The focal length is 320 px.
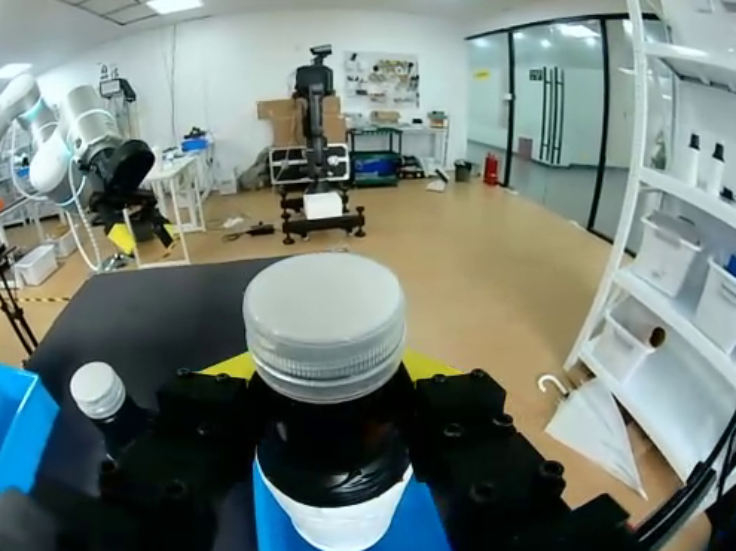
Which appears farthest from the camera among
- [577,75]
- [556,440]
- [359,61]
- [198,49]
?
[359,61]

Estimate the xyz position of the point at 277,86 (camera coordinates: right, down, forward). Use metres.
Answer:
(-1.179, -2.479, 3.489)

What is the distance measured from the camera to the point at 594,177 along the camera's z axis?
101.92 inches

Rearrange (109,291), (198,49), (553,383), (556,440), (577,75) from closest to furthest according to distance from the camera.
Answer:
1. (109,291)
2. (556,440)
3. (553,383)
4. (577,75)
5. (198,49)

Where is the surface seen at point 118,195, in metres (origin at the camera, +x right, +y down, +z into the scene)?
(-0.367, -0.107, 0.345)

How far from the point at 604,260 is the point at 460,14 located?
12.684 ft

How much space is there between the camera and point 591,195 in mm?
2691

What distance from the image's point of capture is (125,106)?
275.7 centimetres

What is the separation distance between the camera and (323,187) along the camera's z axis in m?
2.56

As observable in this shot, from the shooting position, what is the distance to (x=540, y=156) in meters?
3.27

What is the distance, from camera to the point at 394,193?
361.1 cm

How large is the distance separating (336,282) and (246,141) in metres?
4.36

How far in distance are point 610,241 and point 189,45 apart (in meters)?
5.59

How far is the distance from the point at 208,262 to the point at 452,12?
4569mm

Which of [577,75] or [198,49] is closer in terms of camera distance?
[577,75]

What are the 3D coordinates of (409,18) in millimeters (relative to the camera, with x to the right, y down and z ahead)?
(696, -3682, 3408)

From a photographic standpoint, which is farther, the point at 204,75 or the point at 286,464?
the point at 204,75

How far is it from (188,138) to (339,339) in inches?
146.72

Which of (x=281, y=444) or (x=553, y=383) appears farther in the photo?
(x=553, y=383)

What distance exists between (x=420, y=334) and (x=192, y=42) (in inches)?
171.97

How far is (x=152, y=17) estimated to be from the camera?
2102mm

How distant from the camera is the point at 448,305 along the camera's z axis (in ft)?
6.09

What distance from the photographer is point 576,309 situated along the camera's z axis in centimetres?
172.1
